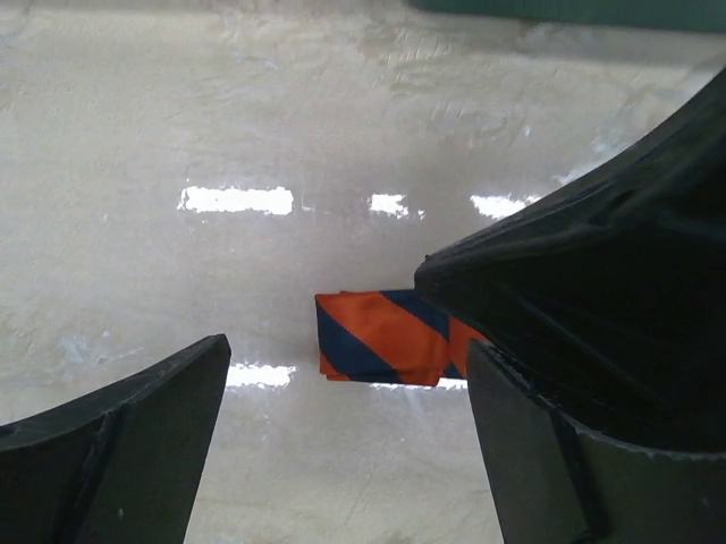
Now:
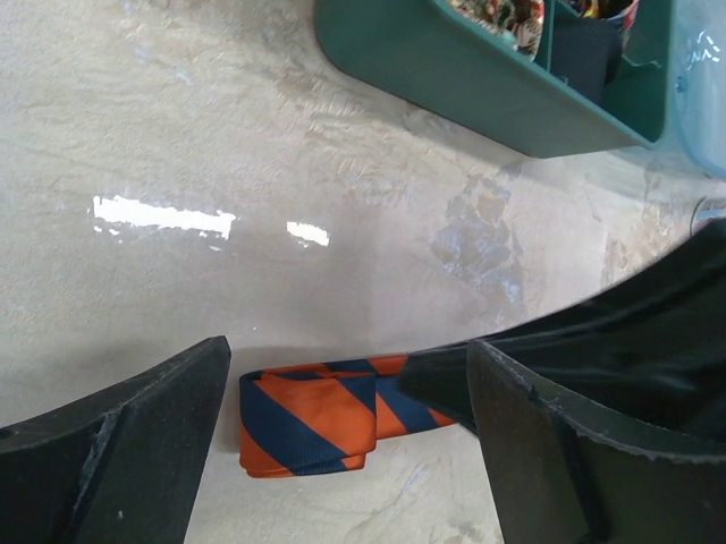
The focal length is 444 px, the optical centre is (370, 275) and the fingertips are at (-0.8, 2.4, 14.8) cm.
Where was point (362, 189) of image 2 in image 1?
[462, 133]
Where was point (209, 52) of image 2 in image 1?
[291, 36]
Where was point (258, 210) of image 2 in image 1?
[345, 169]
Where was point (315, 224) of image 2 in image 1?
[407, 176]
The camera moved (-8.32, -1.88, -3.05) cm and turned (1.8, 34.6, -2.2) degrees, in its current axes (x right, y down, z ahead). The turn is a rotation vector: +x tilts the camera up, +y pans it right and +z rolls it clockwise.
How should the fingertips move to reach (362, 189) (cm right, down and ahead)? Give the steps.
Match in image 1: (462, 133)
Lens distortion: small
Without the rotation = (462, 133) rotated by (-1.8, -34.6, 2.2) degrees = (189, 139)
Shift in x = 189 - 362 = -173 px
Pixels from centre = 189 - 370 = -181 px
Depth = (focal length · move right - pixels from centre · move ahead) / shift = (444 · (-8.32) - (-181) · (-3.05)) / (-173) = (-3694.08 - 552.05) / (-173) = -4246.13 / (-173) = 24.5 cm
Right of the camera = (x - centre x) · depth / focal length = (362 - 370) · 24.5 / 444 = -0.4 cm
Down from the camera = (y - centre y) · depth / focal length = (189 - 275) · 24.5 / 444 = -4.7 cm
Offset = (right, down, depth) - fingertips = (-0.4, -4.7, 24.5) - (-0.8, 2.4, 14.8) = (0.4, -7.1, 9.7) cm
If I closed now, would that point be between the fingertips? no
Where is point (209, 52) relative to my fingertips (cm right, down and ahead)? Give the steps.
Match in image 1: (291, 36)
Lens distortion: small
Without the rotation = (291, 36) rotated by (-1.8, -34.6, 2.2) degrees = (-48, -40)
Shift in x = -48 - 209 = -257 px
Pixels from centre = -48 - 370 = -418 px
Depth = (focal length · move right - pixels from centre · move ahead) / shift = (444 · (-8.32) - (-418) · (-3.05)) / (-257) = (-3694.08 - 1274.9) / (-257) = -4968.98 / (-257) = 19.3 cm
Right of the camera = (x - centre x) · depth / focal length = (209 - 370) · 19.3 / 444 = -7.0 cm
Down from the camera = (y - centre y) · depth / focal length = (52 - 275) · 19.3 / 444 = -9.7 cm
Offset = (right, down, depth) - fingertips = (-7.0, -9.7, 19.3) - (-0.8, 2.4, 14.8) = (-6.2, -12.1, 4.5) cm
If I closed now, would that point be between the fingertips? no
